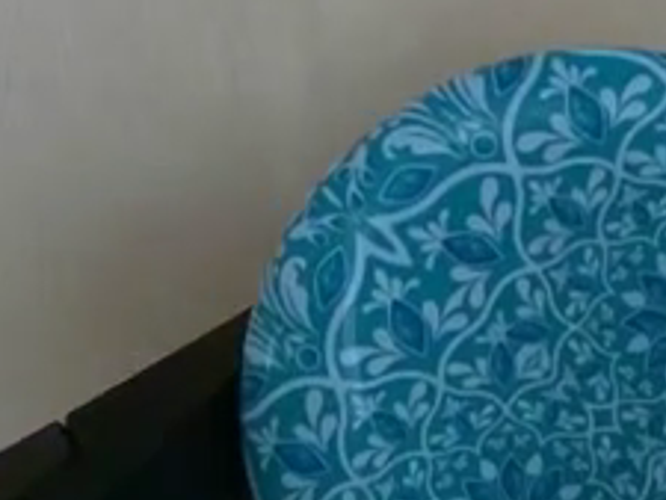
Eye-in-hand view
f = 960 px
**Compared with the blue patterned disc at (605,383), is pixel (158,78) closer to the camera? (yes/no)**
no

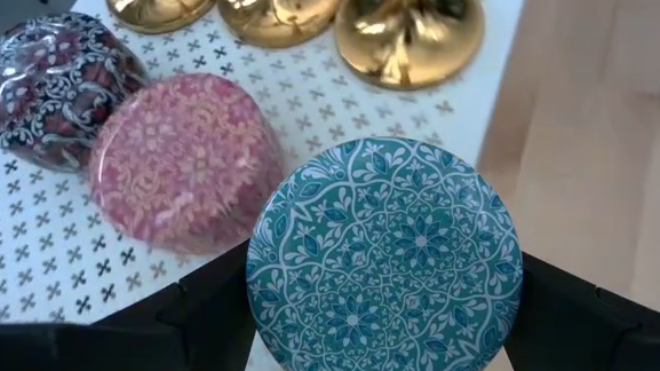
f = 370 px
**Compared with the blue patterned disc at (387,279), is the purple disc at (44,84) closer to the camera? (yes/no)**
no

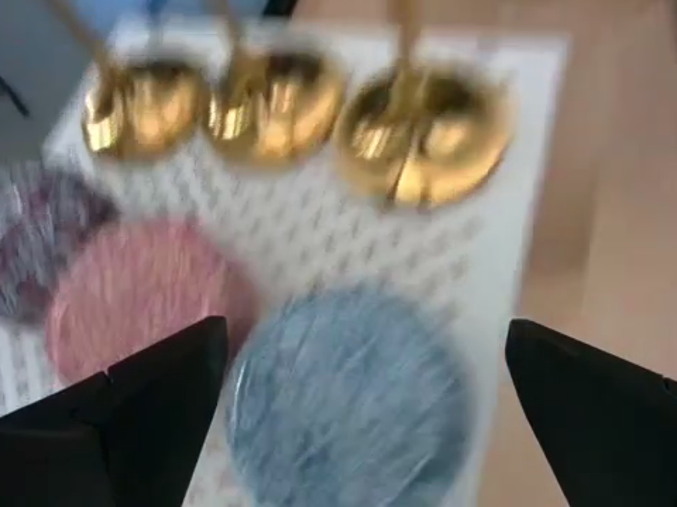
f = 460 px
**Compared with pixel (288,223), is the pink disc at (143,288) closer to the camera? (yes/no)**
yes

